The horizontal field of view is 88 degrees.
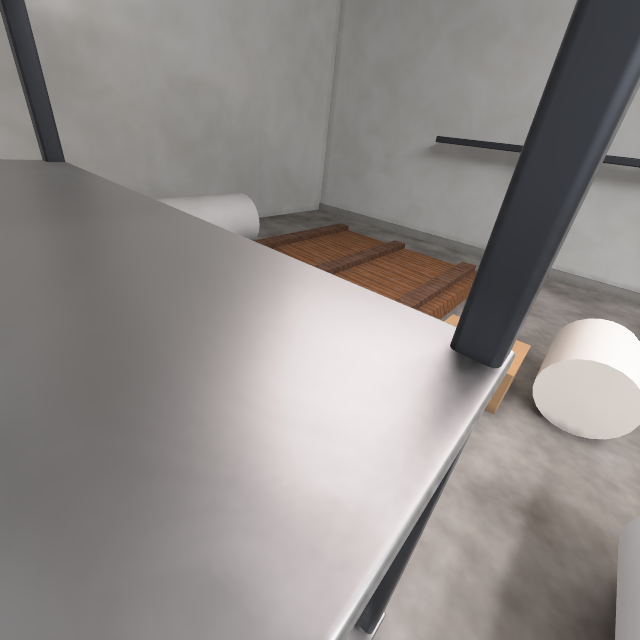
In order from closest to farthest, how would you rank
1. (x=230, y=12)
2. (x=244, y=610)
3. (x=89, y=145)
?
(x=244, y=610) < (x=89, y=145) < (x=230, y=12)

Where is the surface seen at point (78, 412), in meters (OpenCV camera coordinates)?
(-0.157, 0.060, 0.216)

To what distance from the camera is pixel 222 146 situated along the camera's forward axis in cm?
292.5

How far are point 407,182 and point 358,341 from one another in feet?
11.47

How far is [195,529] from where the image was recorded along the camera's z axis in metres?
0.16

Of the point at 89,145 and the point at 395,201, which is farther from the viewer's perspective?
the point at 395,201

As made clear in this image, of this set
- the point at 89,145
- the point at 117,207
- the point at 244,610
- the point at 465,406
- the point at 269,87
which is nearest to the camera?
the point at 244,610

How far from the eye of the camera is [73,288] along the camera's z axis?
0.35m

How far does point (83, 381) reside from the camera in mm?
240

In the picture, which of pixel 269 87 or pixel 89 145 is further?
pixel 269 87

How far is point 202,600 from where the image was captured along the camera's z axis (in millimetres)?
139

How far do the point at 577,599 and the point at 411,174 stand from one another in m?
3.34

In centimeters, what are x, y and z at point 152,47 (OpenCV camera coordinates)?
(-114.6, -186.5, 226.4)

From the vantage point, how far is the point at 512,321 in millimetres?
285

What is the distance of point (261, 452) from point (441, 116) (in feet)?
11.75

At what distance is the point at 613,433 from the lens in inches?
46.10

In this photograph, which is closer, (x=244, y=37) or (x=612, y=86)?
(x=612, y=86)

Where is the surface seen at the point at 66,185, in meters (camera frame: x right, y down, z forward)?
(-0.580, -0.308, 0.757)

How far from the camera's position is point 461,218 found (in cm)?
317.0

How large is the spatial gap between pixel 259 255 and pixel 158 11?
2.79 meters

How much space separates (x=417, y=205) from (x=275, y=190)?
4.956ft

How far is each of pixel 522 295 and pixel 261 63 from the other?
3.50m

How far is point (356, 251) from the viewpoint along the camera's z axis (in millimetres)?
2525
